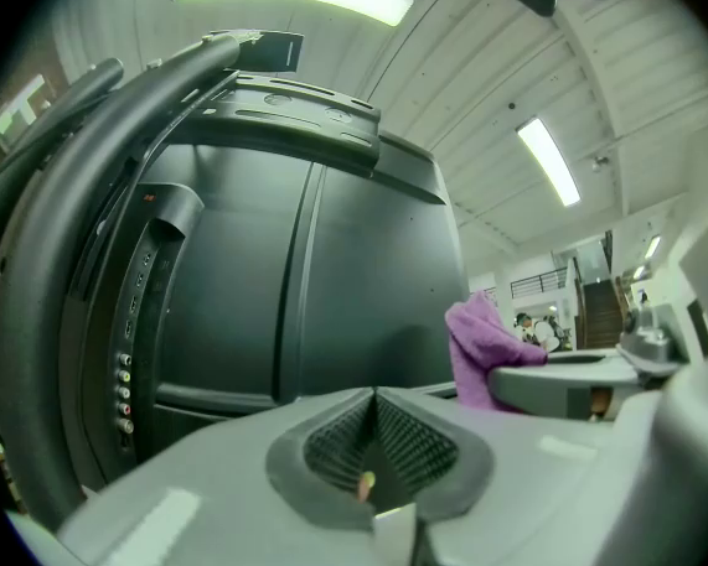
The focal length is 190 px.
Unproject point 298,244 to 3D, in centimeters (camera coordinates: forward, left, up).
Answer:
(20.0, 6.1, 4.2)

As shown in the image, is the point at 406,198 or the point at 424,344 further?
the point at 406,198

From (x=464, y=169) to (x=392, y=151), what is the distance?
188.2cm

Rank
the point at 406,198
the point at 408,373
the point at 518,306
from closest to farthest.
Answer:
the point at 408,373 < the point at 406,198 < the point at 518,306

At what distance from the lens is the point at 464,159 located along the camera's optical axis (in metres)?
1.494

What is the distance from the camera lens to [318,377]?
161 millimetres

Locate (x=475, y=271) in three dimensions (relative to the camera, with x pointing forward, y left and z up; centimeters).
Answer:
(320.4, -233.2, 24.8)

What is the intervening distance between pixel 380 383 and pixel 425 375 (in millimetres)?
64

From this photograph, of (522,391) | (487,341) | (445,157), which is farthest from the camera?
(445,157)

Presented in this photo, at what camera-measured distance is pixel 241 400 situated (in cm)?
13.0

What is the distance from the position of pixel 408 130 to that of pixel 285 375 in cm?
190.9

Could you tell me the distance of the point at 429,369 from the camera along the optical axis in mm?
204

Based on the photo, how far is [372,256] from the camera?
0.230 meters

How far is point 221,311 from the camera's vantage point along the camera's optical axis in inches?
5.98

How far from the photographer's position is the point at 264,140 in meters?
0.143

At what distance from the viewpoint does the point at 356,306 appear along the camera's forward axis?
0.655 ft

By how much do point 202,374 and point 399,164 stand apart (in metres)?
0.433

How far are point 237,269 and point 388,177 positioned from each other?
27.5 centimetres

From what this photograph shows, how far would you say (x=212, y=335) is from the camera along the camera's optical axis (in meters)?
0.142

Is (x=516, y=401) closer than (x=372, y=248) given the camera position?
Yes

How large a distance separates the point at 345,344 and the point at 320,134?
0.203 m

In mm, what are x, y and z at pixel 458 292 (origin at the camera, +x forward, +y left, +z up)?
(268, -163, -14)
